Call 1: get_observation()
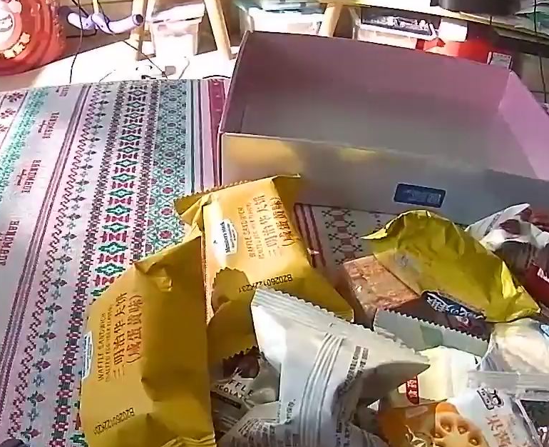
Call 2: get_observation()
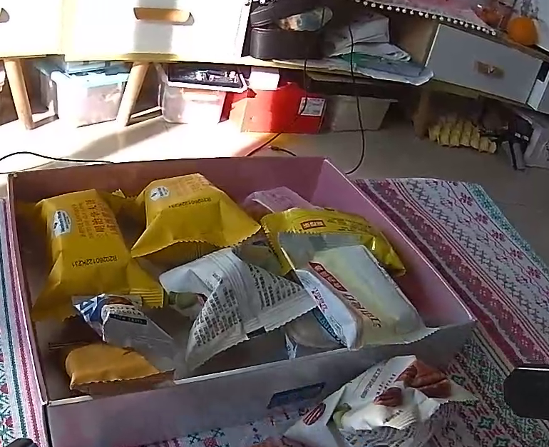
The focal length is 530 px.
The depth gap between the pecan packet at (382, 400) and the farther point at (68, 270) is 0.040 m.
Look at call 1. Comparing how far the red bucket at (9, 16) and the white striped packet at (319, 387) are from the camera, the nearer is the white striped packet.
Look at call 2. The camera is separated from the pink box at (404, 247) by 0.365 m.
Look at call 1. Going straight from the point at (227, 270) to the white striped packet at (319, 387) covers 0.086 m.
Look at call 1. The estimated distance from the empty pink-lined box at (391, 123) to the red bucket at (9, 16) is 1.110 m.
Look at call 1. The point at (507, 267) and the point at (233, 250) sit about 0.131 m from each other.
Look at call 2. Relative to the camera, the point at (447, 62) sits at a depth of 1.404 m.
